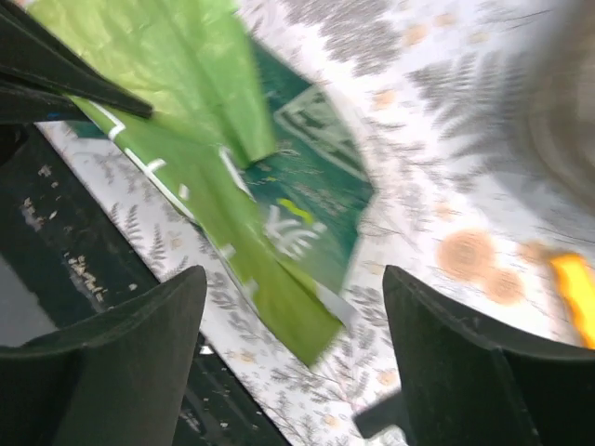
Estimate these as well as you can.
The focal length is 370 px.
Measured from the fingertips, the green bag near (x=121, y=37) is 6.1 inches away.
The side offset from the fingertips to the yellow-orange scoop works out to 8.5 inches to the right.
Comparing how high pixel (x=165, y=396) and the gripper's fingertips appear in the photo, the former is lower.
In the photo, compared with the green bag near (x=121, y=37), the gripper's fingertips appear lower.
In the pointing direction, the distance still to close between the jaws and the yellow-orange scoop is 2.5 inches.
